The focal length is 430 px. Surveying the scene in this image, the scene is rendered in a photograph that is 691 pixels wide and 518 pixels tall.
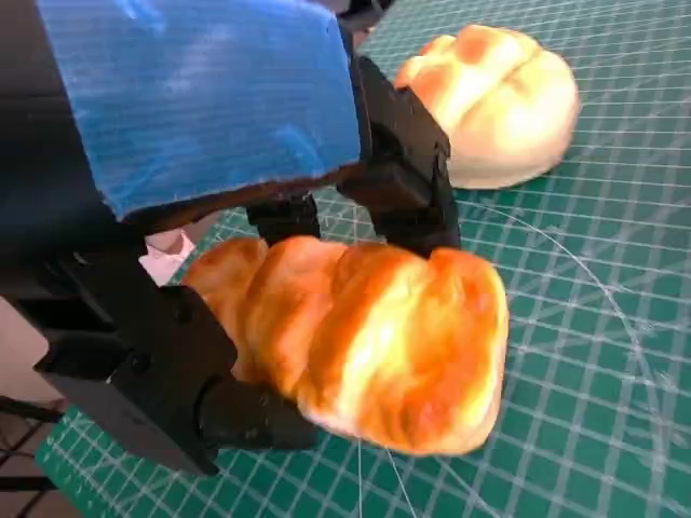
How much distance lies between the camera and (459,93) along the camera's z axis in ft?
0.525

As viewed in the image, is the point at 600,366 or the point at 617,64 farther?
the point at 617,64

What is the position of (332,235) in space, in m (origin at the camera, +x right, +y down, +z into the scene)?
(-0.006, -0.012, 0.200)

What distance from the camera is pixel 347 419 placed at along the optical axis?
0.099m

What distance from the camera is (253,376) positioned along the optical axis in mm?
112

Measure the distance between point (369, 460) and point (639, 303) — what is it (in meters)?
0.098

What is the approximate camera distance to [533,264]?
153 millimetres

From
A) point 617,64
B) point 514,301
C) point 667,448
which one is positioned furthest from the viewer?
point 617,64

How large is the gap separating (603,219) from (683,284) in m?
0.035

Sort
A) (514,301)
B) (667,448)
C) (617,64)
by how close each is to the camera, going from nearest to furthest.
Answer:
(667,448) < (514,301) < (617,64)

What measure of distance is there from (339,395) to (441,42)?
157 mm

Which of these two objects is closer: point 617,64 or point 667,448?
point 667,448

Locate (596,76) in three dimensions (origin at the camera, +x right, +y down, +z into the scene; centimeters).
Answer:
(12.2, -9.0, 20.3)

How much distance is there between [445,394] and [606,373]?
0.061 meters

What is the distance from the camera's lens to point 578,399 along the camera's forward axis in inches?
4.76

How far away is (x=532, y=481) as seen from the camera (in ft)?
0.371

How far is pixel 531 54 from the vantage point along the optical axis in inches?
6.51

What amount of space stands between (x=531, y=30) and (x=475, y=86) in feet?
0.416

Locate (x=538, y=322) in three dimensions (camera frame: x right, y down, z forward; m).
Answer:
(0.064, 0.020, 0.139)

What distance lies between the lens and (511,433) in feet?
0.400

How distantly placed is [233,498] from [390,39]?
302mm

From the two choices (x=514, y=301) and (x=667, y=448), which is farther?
(x=514, y=301)

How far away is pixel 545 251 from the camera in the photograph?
15.4cm
